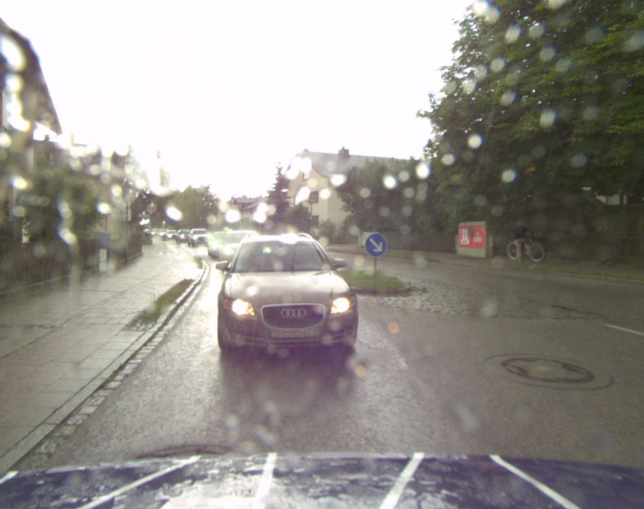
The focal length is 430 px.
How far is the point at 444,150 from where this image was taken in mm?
15679

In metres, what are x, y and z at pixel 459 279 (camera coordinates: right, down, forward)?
(4.03, 0.72, 13.67)

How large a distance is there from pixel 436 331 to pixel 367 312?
1.82 m

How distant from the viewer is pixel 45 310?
7623 millimetres

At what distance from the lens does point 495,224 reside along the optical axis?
1964 centimetres

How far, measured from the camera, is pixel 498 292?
1119 cm

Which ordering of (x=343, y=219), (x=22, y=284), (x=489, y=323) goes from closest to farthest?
(x=489, y=323)
(x=22, y=284)
(x=343, y=219)

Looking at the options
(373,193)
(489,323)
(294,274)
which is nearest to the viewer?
(294,274)

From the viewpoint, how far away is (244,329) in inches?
193

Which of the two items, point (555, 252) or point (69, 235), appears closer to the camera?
point (69, 235)

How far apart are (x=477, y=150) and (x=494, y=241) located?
4948mm

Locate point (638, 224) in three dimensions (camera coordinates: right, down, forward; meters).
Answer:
(9.56, -0.95, 14.50)

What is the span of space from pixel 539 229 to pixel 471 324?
1209 cm

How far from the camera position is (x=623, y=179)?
1291 centimetres

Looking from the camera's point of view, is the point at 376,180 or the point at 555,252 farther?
the point at 376,180

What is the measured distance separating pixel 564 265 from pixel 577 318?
9.44 meters

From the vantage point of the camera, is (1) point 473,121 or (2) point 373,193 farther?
(2) point 373,193

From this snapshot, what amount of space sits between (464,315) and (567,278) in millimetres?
6420

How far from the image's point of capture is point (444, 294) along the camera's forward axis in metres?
10.6

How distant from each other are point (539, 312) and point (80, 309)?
8743 millimetres

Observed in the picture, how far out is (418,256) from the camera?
20.5 metres

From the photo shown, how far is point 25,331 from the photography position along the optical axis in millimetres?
6257

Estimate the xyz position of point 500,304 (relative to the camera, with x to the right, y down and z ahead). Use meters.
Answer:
(3.59, 1.00, 9.48)
